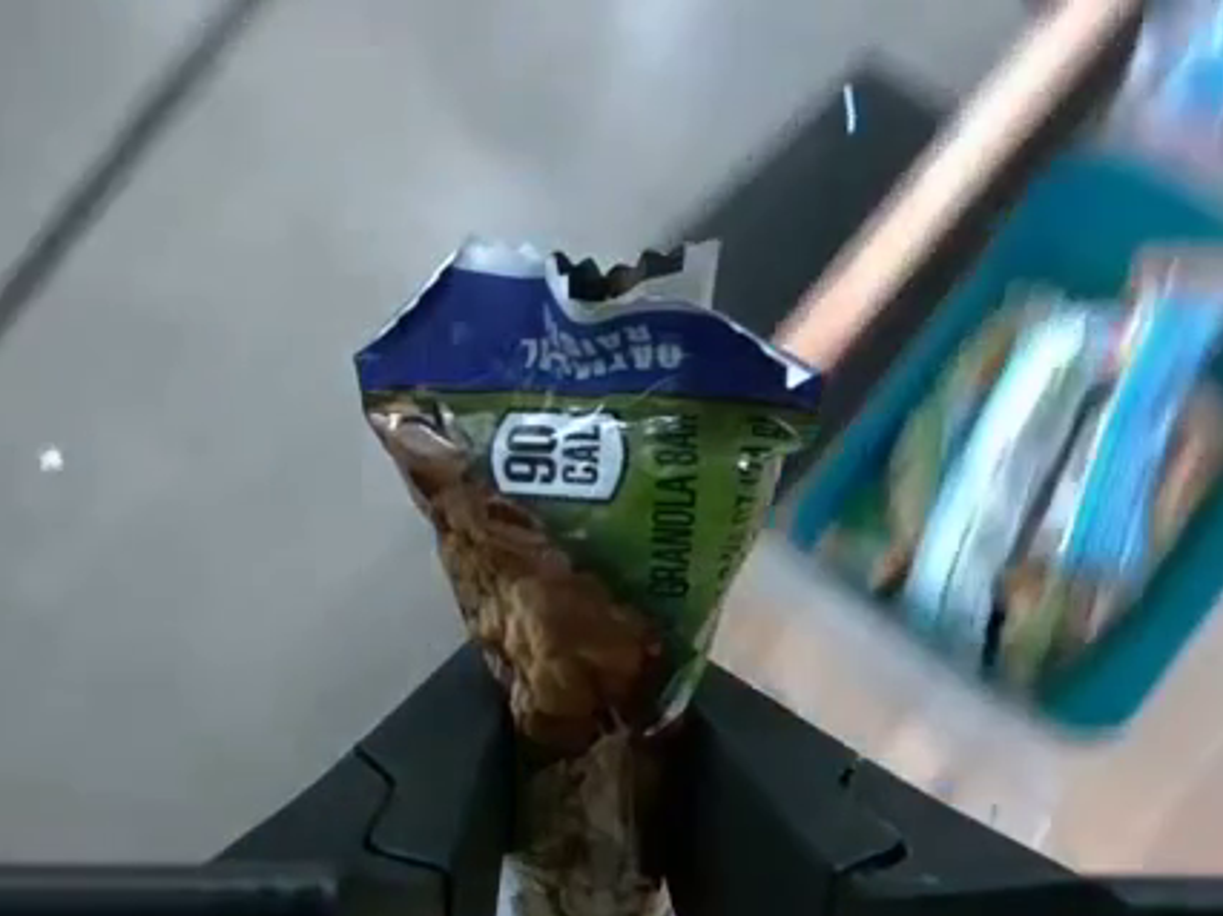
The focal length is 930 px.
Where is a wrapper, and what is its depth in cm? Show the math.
Position in the image: (1069, 435)
Edges: (934, 635), (1201, 248)
Span in pixels = √((1201 - 934)² + (635 - 248)²) = 470 px
Real span ≈ 17.2 cm
Distance from the camera = focal length × real span / span in pixels = 930 × 17.2 / 470 = 34.0 cm
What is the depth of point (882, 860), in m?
0.058
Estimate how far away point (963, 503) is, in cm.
36.3
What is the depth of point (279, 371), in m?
1.411
